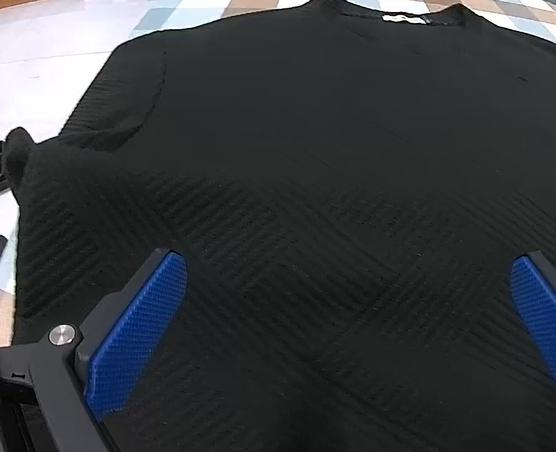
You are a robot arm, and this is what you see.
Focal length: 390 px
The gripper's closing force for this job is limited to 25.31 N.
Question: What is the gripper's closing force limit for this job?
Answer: The closing force limit is 25.31 N.

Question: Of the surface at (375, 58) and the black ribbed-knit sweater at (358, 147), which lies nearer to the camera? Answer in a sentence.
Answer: Comparing the surface at (375, 58) with the black ribbed-knit sweater at (358, 147), the nearer to the camera is the black ribbed-knit sweater at (358, 147).

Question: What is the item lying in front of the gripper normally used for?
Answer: It is normally worn on the upper body as clothing.

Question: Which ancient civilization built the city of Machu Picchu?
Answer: Machu Picchu was built by the Inca.

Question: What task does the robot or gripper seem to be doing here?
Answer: Folding or arranging a garment

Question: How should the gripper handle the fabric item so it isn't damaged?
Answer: Grip it gently by an edge and lift slowly so the material doesn't stretch or snag.

